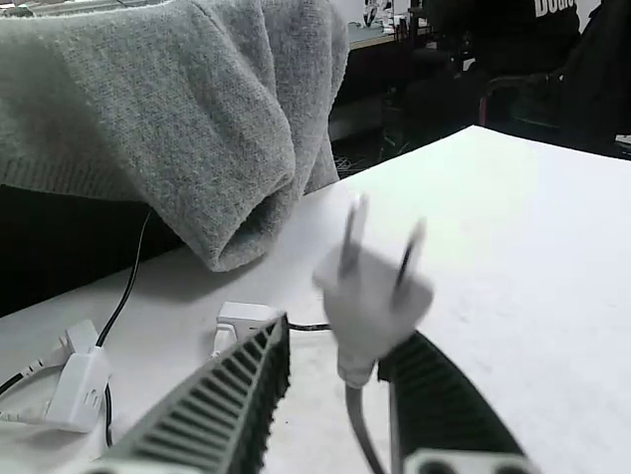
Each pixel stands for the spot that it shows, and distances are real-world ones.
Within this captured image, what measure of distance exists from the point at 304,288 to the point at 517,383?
0.170 metres

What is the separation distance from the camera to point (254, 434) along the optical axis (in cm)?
9.7

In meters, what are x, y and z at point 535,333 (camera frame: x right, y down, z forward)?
(0.160, 0.070, 0.332)

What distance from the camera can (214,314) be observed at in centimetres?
35.6

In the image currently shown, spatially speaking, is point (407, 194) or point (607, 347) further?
point (407, 194)

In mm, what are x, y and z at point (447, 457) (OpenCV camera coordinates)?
(22, 37, 77)

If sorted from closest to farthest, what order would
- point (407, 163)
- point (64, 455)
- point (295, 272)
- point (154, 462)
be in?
point (154, 462) < point (64, 455) < point (295, 272) < point (407, 163)

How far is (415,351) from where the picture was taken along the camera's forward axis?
10.8 cm

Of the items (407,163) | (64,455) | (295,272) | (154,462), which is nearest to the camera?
(154,462)

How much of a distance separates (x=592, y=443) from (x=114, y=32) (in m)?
0.404

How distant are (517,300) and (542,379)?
7.7 centimetres

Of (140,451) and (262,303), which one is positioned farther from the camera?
(262,303)

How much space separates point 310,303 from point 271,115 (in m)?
0.160

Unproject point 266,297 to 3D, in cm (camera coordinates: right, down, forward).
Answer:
(-4.0, 4.9, 36.7)

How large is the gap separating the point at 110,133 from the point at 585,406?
0.373 m

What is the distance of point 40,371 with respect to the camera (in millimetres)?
320

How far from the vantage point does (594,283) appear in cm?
37.4

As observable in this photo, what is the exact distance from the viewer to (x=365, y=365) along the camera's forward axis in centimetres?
11.5

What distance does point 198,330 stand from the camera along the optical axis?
0.342 metres

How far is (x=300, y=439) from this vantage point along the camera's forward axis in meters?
0.272

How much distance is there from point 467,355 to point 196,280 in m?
0.227

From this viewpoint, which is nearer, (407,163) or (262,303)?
(262,303)

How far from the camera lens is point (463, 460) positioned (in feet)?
0.248
